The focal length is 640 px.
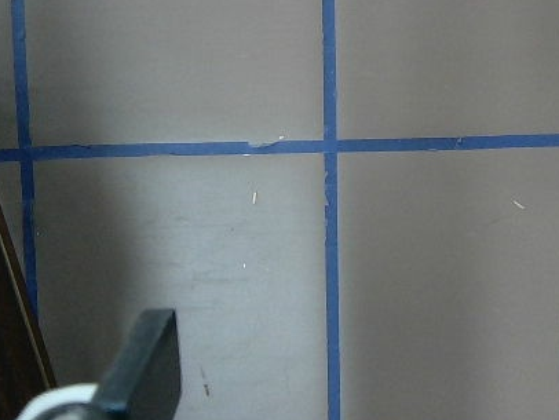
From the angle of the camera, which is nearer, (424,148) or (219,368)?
(424,148)

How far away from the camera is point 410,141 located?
487 millimetres

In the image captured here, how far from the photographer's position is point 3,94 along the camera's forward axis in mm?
506

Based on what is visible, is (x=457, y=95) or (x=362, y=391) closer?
(x=457, y=95)

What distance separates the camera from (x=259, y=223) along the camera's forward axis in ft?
1.656

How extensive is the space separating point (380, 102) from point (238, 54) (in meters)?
0.114

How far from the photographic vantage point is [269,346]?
517 mm

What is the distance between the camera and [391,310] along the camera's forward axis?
50.6 centimetres

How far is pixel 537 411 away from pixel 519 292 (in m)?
0.097

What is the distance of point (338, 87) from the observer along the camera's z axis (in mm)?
486

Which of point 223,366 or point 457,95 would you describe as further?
point 223,366

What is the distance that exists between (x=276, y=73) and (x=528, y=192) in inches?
8.43

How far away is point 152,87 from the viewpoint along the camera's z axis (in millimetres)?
497

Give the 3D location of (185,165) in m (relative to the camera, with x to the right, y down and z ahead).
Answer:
(-0.073, -0.034, 0.503)

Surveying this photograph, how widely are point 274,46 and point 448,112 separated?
0.142 meters

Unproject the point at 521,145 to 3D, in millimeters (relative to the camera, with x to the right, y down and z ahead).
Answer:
(185, -49, 481)

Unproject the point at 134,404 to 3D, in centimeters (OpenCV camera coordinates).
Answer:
(-2.5, 3.3, 11.5)

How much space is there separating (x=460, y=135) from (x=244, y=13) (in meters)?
0.190

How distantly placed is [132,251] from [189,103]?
0.123m

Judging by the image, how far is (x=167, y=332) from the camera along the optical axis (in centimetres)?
13.9

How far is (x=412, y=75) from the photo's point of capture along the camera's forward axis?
480 millimetres
